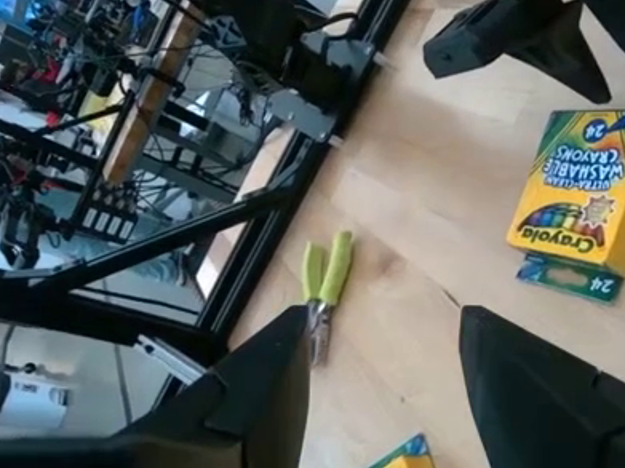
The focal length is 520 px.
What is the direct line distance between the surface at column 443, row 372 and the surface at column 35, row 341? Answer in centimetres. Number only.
550.3
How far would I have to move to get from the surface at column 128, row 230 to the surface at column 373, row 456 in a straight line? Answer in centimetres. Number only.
174.8
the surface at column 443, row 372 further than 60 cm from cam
No.
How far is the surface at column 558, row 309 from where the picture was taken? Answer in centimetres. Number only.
32.5
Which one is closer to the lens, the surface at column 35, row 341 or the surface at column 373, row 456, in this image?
surface at column 373, row 456
